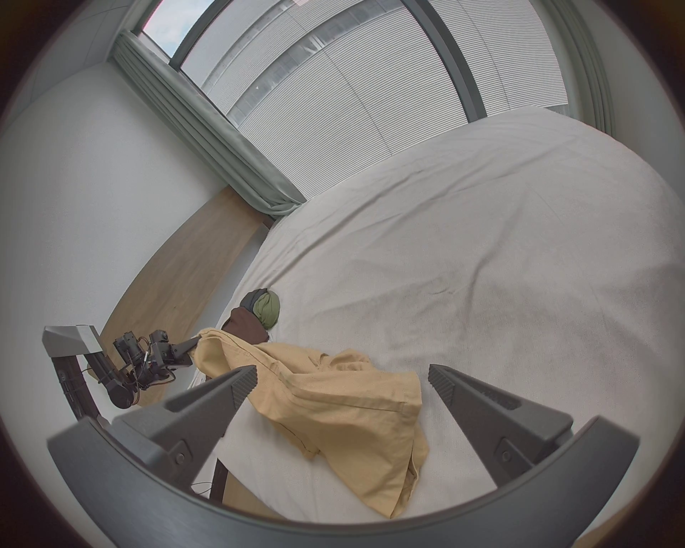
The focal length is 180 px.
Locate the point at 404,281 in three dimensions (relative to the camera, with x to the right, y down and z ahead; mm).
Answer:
(126, 15, 368)

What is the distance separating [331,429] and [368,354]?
6.40 inches

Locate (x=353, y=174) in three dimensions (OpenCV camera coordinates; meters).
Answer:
(0.077, -0.686, 1.181)

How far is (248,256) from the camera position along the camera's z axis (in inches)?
46.89

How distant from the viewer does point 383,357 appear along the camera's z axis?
11.77 inches

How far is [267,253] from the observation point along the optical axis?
3.337 feet

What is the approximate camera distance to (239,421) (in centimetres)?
36.8

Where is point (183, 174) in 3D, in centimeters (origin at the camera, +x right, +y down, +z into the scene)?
(-108.5, -68.2, 91.3)

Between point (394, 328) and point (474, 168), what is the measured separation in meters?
0.546

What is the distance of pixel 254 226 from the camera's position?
1260 millimetres

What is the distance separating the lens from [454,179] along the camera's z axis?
474 millimetres

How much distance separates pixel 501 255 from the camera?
267 millimetres

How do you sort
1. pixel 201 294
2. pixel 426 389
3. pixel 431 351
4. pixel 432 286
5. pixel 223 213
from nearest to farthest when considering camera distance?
1. pixel 426 389
2. pixel 431 351
3. pixel 432 286
4. pixel 201 294
5. pixel 223 213

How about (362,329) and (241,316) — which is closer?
(362,329)

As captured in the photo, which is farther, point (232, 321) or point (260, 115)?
point (260, 115)

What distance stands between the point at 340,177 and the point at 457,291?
118.2 centimetres

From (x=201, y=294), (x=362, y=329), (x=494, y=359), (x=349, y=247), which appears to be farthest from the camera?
(x=201, y=294)

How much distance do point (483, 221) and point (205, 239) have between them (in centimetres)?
129.4

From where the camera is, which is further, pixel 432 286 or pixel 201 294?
pixel 201 294

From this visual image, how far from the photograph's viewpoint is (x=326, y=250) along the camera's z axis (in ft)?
2.083

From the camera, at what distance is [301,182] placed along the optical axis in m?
1.266

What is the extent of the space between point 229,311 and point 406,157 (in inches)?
46.26

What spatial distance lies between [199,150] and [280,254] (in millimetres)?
1034
